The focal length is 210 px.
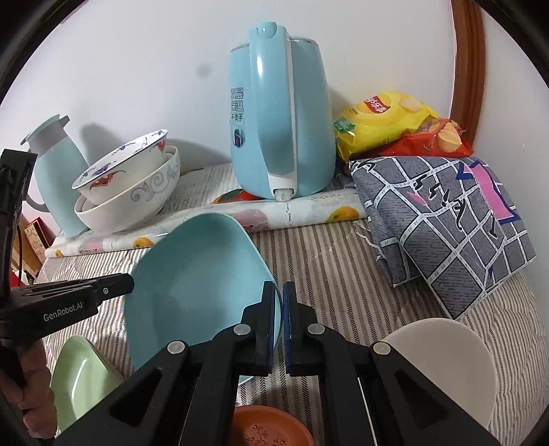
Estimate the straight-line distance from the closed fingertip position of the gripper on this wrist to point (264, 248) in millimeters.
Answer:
101

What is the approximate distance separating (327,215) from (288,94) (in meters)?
0.13

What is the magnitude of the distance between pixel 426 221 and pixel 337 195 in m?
0.11

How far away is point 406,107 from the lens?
0.23 meters

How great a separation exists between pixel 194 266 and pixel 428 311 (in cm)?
22.3

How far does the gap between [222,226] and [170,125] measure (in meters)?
0.28

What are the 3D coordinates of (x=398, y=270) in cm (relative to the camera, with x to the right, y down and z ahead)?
(11.2, 3.5, 17.2)

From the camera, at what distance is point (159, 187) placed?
0.772 feet

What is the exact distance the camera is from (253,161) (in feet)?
0.77

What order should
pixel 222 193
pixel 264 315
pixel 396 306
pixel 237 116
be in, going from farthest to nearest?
pixel 222 193
pixel 237 116
pixel 396 306
pixel 264 315

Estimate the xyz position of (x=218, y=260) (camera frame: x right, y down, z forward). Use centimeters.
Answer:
(-5.2, 2.3, 17.6)

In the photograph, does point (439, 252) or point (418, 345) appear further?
point (439, 252)

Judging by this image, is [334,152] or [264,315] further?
[334,152]

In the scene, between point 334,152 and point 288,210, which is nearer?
point 288,210

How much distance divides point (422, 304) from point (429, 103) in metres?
0.42

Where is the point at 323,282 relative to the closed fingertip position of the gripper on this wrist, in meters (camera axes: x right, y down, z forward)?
(0.041, 0.009, 0.064)

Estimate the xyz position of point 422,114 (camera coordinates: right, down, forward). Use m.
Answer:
(0.213, -0.176, 0.221)

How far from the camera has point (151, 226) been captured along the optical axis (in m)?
0.24

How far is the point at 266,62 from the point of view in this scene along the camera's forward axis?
125mm

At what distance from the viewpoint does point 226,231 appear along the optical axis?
17.8 cm

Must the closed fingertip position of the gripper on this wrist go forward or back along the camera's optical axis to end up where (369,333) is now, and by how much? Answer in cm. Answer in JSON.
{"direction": "forward", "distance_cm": 2.4}

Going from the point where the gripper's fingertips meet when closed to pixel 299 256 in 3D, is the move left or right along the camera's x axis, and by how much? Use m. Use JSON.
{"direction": "right", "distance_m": 0.020}

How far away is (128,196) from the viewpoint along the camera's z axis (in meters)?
0.20

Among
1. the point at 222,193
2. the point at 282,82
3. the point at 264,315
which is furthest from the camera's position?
the point at 222,193

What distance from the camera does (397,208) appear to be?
16.4 centimetres

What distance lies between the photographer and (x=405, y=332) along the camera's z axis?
0.10 meters

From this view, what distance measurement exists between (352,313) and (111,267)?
0.30 meters
